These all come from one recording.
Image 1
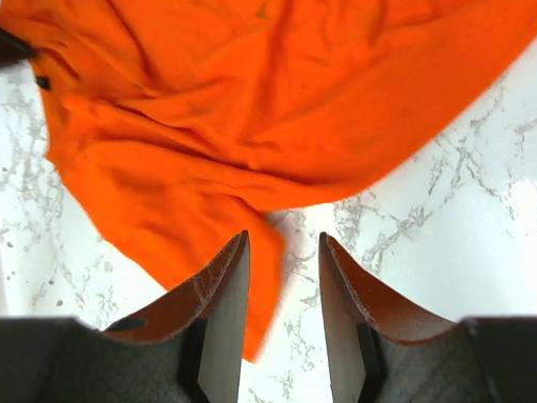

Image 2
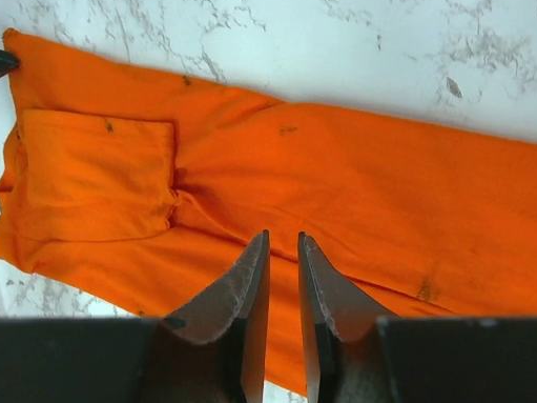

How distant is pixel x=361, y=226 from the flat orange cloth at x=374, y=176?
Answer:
The straight-line distance between the flat orange cloth at x=374, y=176 and pixel x=361, y=226 is 0.034 meters.
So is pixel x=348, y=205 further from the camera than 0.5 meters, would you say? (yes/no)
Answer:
No.
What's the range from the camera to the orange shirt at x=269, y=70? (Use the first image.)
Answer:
The orange shirt at x=269, y=70 lies at roughly 0.312 meters from the camera.
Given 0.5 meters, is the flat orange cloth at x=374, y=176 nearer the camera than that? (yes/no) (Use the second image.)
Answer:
Yes.
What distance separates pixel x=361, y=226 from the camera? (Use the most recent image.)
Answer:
In camera coordinates, pixel x=361, y=226 has a depth of 0.270 meters.
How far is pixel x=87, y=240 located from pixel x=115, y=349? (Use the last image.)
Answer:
The distance of pixel x=87, y=240 from pixel x=115, y=349 is about 0.381 meters.
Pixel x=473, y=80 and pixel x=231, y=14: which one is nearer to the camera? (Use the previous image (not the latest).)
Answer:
Of pixel x=473, y=80 and pixel x=231, y=14, the shallower in depth is pixel x=473, y=80.
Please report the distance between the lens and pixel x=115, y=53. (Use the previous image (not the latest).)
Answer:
Pixel x=115, y=53 sits 0.377 meters from the camera.
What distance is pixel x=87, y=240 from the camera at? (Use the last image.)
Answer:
The picture puts pixel x=87, y=240 at a depth of 0.382 meters.
